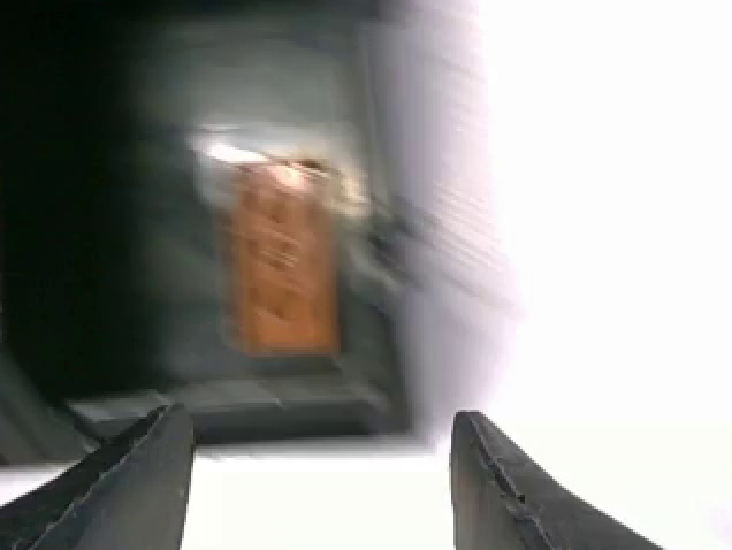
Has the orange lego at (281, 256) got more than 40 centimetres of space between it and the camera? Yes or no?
no

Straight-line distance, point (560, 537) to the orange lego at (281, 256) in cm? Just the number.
21.8

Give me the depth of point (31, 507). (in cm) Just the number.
9.8

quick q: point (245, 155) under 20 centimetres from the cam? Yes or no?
no

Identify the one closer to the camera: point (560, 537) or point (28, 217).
point (560, 537)

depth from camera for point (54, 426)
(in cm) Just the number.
26.8

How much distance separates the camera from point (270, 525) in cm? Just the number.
30.5

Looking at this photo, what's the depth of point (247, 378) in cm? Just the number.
30.7

